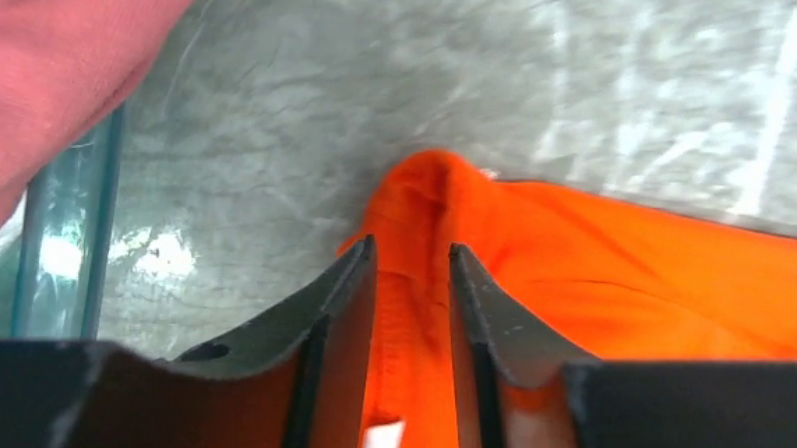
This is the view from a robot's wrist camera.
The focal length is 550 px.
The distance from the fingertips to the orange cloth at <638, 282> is 14 cm.
